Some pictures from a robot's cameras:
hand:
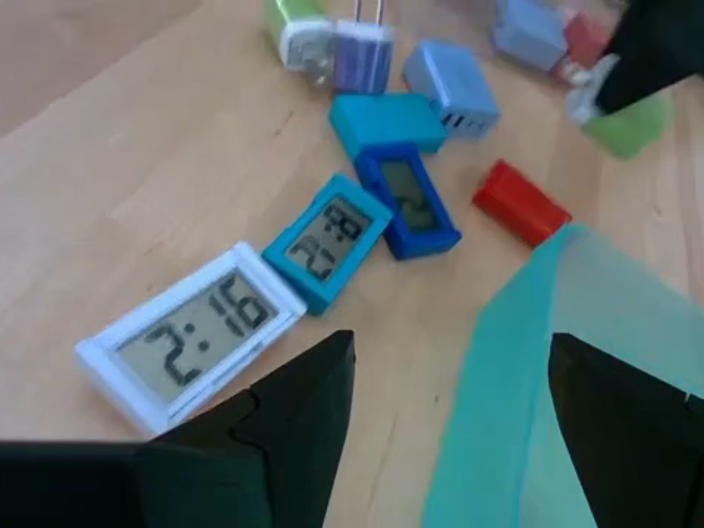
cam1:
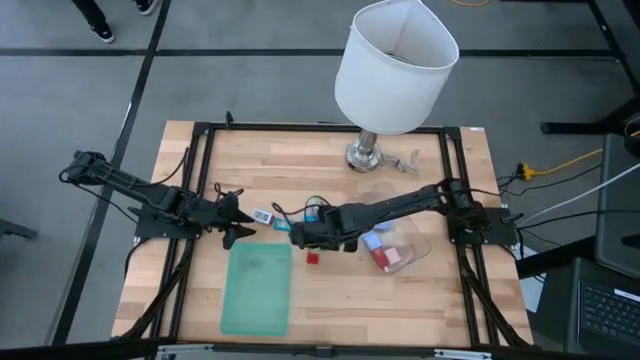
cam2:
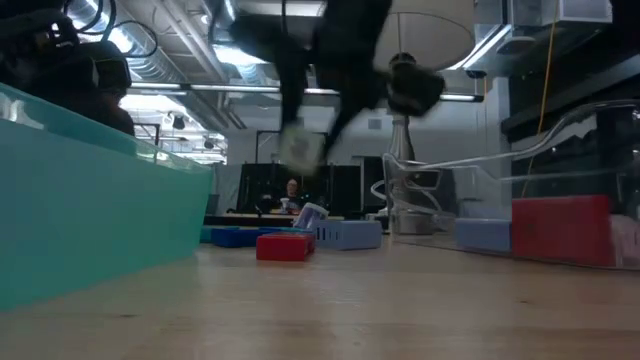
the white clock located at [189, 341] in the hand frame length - 0.064 m
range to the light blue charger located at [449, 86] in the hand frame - 0.290 m
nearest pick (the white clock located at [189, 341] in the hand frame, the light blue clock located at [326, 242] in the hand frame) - the white clock
